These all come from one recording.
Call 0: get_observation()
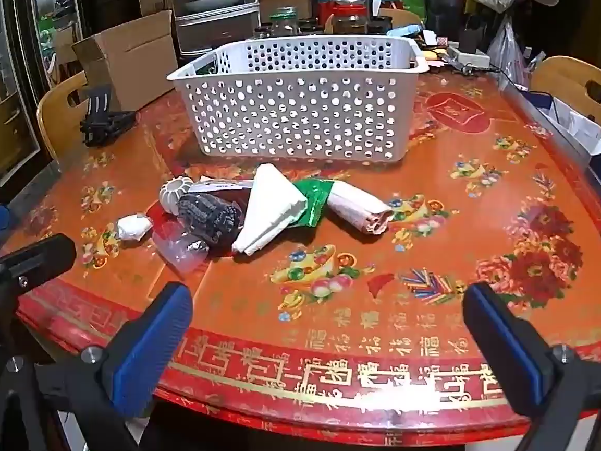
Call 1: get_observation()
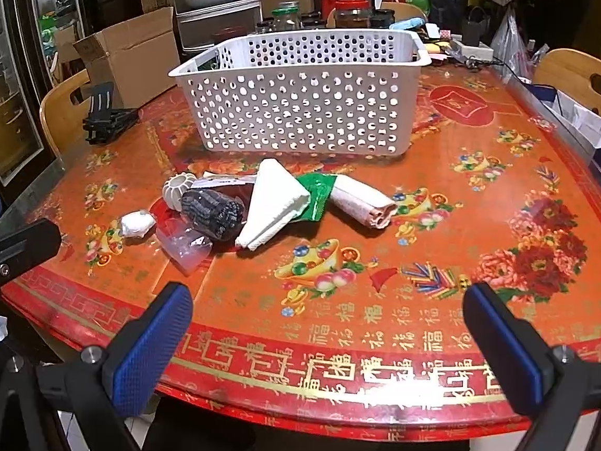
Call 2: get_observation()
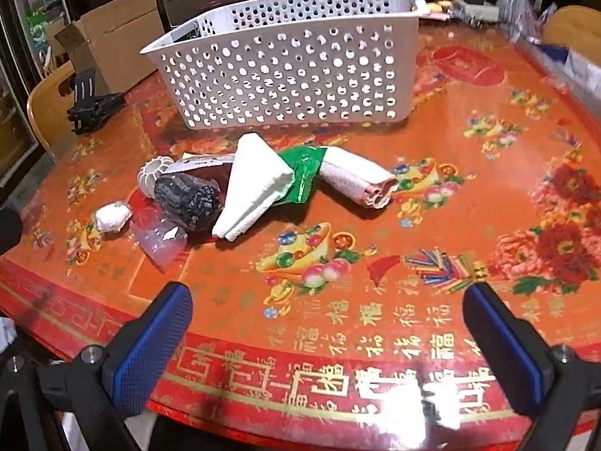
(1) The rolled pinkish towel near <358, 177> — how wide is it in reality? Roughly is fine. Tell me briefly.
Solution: 0.03 metres
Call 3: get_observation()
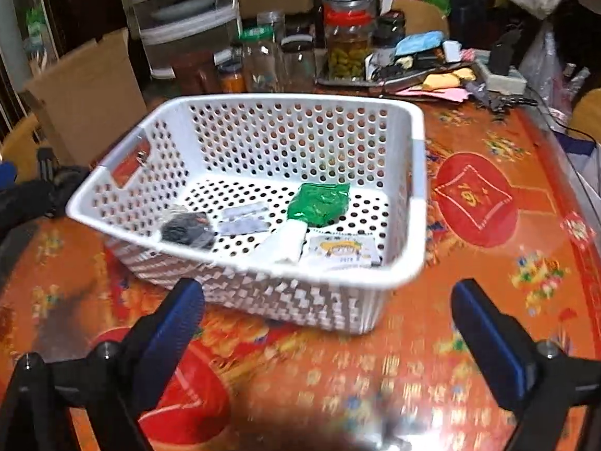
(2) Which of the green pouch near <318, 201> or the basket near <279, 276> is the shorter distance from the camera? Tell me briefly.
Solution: Looks like the basket.
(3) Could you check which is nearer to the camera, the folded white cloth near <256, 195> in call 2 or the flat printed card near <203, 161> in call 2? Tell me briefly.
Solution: The folded white cloth, it seems.
